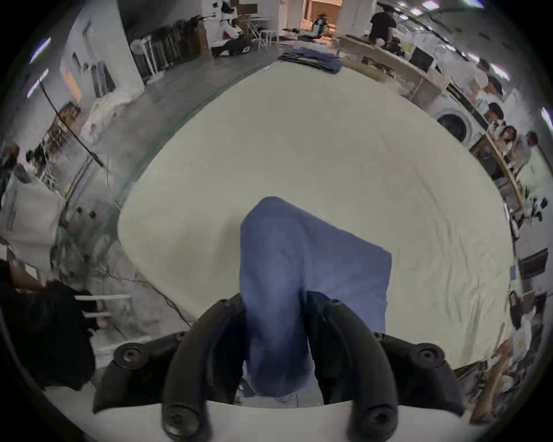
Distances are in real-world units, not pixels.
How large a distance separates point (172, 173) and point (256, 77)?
1.471 feet

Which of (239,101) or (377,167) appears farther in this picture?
(239,101)

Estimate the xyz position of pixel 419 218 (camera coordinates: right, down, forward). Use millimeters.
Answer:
(309, -7, 267)

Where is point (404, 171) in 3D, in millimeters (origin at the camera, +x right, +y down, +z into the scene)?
(309, -122, 306)

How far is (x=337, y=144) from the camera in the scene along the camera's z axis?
317mm

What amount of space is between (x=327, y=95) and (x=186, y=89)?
2.218m

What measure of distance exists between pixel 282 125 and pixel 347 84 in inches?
16.72

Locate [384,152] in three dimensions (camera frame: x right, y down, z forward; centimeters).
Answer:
(26.1, -16.9, 32.1)

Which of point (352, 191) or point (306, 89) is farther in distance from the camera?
point (306, 89)

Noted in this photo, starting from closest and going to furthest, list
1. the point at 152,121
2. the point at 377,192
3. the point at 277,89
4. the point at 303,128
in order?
the point at 377,192 < the point at 303,128 < the point at 277,89 < the point at 152,121

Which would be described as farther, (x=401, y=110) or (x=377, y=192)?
(x=401, y=110)

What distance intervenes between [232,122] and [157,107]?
6.991 feet

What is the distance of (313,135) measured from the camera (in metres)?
0.321

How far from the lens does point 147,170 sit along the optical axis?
27.9 centimetres

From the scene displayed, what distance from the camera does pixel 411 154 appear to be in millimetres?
332

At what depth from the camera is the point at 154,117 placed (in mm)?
1306

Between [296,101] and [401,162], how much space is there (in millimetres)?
320

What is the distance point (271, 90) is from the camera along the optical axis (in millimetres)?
384

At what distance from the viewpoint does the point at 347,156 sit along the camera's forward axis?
0.305 m

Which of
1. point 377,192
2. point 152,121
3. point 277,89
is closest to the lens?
point 377,192

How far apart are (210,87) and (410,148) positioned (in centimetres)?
216.0

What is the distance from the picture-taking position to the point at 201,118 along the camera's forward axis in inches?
13.02

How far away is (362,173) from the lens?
0.294 metres
